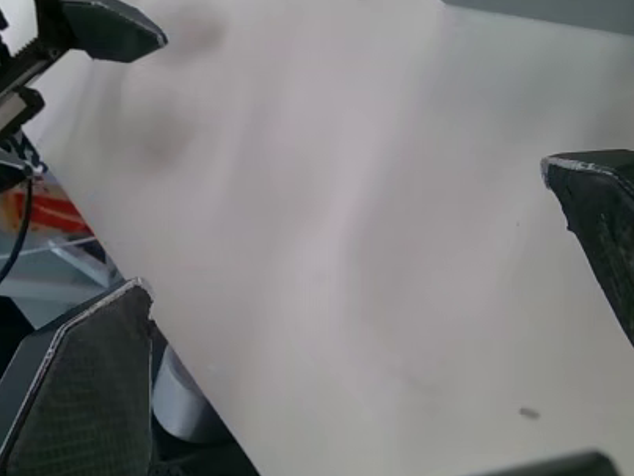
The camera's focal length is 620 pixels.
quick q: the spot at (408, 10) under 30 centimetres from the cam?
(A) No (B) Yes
(B) Yes

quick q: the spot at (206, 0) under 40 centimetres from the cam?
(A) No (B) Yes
(B) Yes

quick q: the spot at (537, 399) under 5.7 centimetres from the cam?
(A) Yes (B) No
(B) No

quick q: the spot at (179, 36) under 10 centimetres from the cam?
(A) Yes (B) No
(B) No

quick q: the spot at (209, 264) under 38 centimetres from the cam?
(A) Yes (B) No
(A) Yes

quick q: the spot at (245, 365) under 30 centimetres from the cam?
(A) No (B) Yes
(B) Yes

